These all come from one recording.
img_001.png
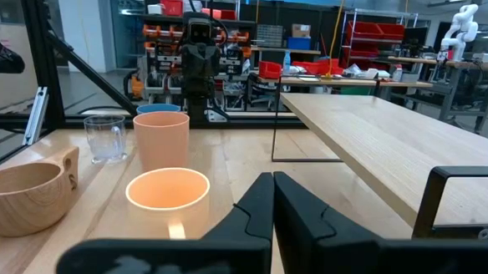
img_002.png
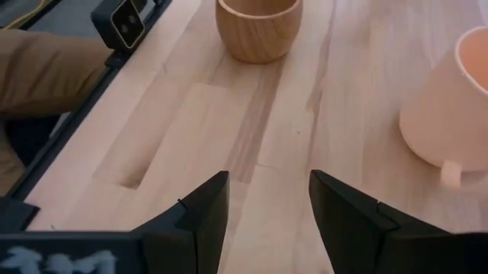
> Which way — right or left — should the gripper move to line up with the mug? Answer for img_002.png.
Right.
